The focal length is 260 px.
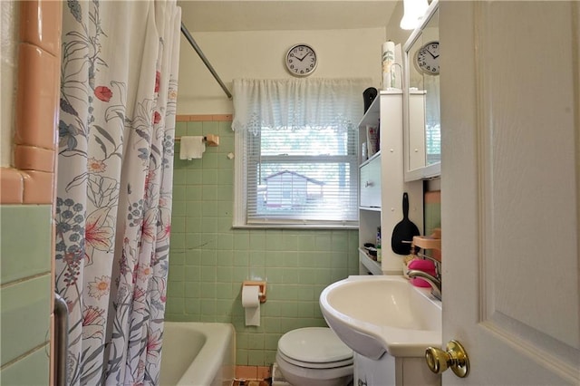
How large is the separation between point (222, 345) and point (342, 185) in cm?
126

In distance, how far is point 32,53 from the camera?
0.32 meters

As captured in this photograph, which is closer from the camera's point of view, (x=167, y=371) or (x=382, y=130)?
(x=382, y=130)

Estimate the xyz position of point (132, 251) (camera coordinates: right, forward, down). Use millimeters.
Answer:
(-450, 757, 167)

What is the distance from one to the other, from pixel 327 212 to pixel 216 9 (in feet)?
5.00

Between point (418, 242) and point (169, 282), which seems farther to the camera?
point (169, 282)

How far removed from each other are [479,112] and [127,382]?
112 centimetres

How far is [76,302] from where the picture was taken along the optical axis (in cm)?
57

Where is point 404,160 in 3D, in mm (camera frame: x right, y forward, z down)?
(547, 1264, -154)

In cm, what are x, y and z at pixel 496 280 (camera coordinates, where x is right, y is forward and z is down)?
(33, 43, 14)

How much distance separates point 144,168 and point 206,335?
1342 mm

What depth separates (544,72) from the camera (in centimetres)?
34

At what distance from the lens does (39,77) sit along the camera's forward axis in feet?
1.07

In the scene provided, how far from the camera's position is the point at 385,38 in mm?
1819

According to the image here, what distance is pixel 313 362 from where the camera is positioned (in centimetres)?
129

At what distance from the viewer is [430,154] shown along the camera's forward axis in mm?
1079

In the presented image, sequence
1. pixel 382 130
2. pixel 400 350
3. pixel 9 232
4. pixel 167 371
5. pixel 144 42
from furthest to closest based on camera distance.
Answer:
pixel 167 371 > pixel 382 130 > pixel 144 42 > pixel 400 350 > pixel 9 232

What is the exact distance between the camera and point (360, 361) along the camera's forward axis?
103cm

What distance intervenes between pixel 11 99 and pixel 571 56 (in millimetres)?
662

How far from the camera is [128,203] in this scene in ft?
2.51

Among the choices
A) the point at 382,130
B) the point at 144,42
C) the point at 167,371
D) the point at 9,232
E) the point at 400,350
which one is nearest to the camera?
the point at 9,232

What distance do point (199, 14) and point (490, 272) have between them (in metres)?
2.08
